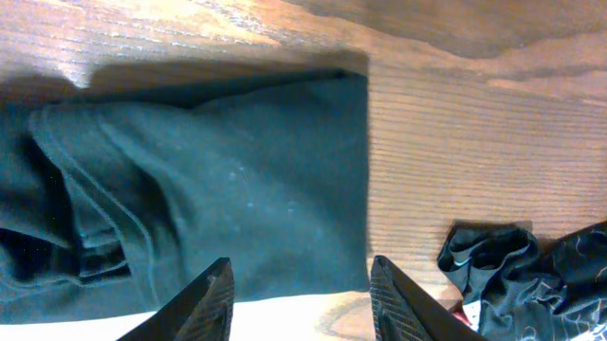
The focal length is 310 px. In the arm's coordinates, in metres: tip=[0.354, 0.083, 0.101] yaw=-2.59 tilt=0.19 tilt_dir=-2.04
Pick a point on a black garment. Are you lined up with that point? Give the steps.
Black garment: pixel (193, 174)
Spot straight below the gripper: (274, 172)
Offset right in the picture: about -0.049 m
Offset up in the picture: about 0.000 m
Picture right, in the arm's axes = (cos(yaw), sin(yaw)) = (cos(-2.59), sin(-2.59)) = (-0.852, -0.524)
Picture up, in the arm's axes = (-sin(yaw), cos(yaw)) = (0.524, -0.852)
Move = offset right * picture right + offset up * picture up = -0.049 * (-0.852, -0.524) + 0.000 * (0.524, -0.852) = (0.042, 0.026) m
New position = tip + move = (0.354, 0.083) + (0.042, 0.026) = (0.396, 0.109) m
Distance to move = sqrt(0.042^2 + 0.026^2) = 0.049 m
Lined up (within 0.02 m)? 0.049 >= 0.02, so no
